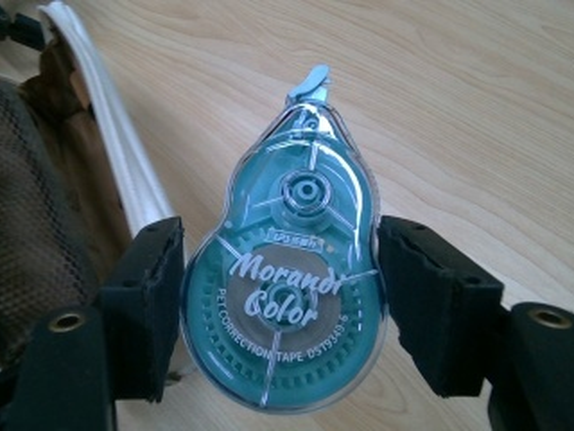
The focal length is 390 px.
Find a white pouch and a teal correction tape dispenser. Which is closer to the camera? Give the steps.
White pouch: pixel (135, 203), depth: about 15.0 cm
Teal correction tape dispenser: pixel (286, 306), depth: about 8.6 cm
Comparison: 8.6 < 15.0
Closer: teal correction tape dispenser
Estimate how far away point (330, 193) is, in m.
0.09
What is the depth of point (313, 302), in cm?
8.6
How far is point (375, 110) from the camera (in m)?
0.29
